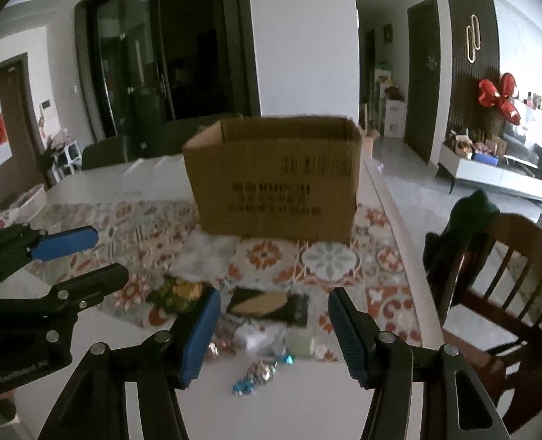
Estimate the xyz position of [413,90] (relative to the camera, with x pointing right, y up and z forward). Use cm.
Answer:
(190.2, 177.6, 236.1)

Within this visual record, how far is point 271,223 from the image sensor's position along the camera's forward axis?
0.331 metres

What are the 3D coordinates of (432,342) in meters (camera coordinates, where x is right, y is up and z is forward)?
(0.176, -0.132, 0.183)

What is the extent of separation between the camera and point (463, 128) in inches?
62.74

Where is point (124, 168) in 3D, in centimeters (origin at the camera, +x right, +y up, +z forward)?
(-54.6, 19.5, 73.4)

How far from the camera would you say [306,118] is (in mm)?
361

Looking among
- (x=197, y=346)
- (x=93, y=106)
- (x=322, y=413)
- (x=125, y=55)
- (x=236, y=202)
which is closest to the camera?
(x=197, y=346)

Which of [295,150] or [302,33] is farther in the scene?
[302,33]

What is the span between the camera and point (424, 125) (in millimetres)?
2205

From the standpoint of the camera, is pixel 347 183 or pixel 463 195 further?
pixel 463 195

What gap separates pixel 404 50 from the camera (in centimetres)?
229.5

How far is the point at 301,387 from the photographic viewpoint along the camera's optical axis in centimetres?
17.6

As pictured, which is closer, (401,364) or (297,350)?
(401,364)

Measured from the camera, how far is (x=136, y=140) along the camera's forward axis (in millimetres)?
1687

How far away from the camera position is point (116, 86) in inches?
54.13

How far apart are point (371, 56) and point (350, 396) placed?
4.507 m

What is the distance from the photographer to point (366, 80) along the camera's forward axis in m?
3.105

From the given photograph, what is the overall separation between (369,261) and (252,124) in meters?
0.293

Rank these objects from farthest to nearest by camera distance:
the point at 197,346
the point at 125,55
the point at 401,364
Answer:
the point at 125,55
the point at 197,346
the point at 401,364

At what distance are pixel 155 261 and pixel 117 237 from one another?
14.2 cm

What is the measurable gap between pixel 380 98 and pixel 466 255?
3514mm

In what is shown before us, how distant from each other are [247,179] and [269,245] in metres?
0.104
